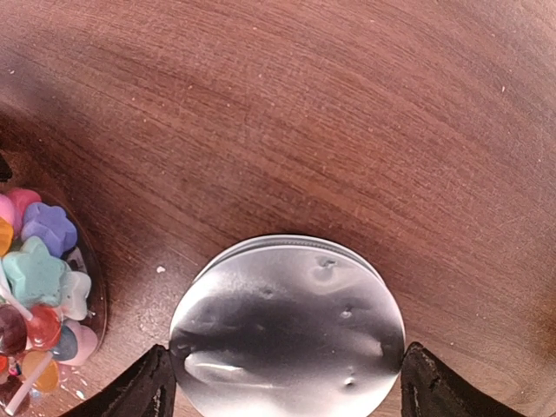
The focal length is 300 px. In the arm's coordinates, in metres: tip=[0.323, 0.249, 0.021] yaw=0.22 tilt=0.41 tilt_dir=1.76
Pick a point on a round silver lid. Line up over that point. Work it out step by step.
Round silver lid: pixel (287, 330)
Spot straight below the gripper: (286, 364)
Offset right in the picture ≈ 0.000 m
Offset up in the picture ≈ 0.015 m
Picture right, in the arm's axes = (cos(yaw), sin(yaw)) = (cos(0.22), sin(0.22)) = (0.976, 0.218)
Picture up, in the arm's axes = (-sin(yaw), cos(yaw)) = (-0.218, 0.976)
Move = offset right × picture right + offset up × picture up = 0.000 × (0.976, 0.218) + 0.015 × (-0.218, 0.976) = (-0.003, 0.015) m
Goal = tip + move = (0.323, 0.249) + (-0.003, 0.015) = (0.320, 0.264) m
Distance to move = √((-0.003)² + 0.015²) = 0.015 m
Lined up before the move (within 0.02 m)? 0.015 < 0.02, so yes
